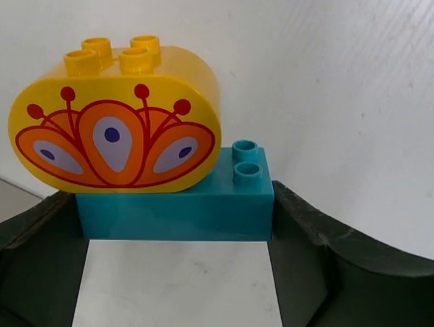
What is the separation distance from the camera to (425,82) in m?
0.187

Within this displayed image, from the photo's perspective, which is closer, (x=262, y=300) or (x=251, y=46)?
(x=251, y=46)

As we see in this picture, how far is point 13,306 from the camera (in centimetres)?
8.2

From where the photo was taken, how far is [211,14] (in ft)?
0.580

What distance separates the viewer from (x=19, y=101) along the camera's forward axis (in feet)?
0.344

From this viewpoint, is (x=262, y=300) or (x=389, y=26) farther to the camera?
(x=262, y=300)

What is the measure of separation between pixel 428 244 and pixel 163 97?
0.186m

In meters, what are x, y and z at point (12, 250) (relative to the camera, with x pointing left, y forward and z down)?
(0.044, 0.081, 0.019)

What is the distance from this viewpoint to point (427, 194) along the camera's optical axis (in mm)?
209

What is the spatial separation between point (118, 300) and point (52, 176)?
15.0 cm

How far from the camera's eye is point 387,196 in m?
0.210

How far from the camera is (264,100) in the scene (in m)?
0.192

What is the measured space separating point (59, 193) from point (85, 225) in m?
0.014

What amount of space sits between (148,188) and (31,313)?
4.6 cm

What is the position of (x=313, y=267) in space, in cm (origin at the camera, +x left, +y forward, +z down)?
(-2.2, 9.0, 2.3)

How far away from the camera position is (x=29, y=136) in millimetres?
110

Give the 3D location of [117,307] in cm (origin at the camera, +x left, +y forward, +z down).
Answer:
(6.3, 24.5, 9.1)

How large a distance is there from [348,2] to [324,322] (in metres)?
0.144

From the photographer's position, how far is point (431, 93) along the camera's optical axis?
18.9cm

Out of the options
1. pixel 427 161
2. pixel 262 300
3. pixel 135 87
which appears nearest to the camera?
pixel 135 87

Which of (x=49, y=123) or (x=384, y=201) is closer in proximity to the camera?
(x=49, y=123)

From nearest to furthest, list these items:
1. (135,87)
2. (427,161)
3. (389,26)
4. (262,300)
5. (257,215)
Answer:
1. (135,87)
2. (257,215)
3. (389,26)
4. (427,161)
5. (262,300)

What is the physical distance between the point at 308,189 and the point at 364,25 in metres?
0.085
